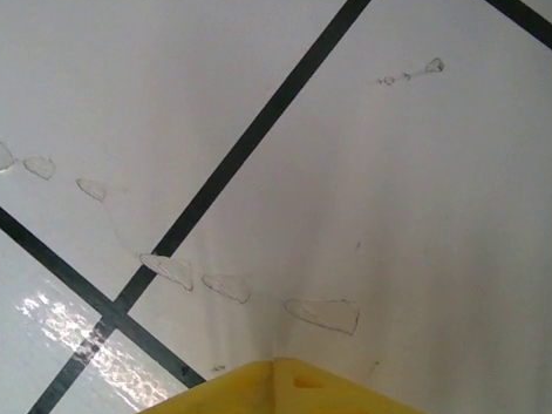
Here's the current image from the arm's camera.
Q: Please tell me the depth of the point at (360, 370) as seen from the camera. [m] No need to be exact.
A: 0.10
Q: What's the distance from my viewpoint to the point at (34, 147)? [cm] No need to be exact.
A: 10
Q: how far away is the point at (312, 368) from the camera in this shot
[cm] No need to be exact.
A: 9
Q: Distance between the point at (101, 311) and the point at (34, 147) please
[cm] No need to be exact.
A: 4
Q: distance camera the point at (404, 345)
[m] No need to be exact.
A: 0.09
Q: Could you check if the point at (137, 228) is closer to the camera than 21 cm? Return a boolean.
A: True
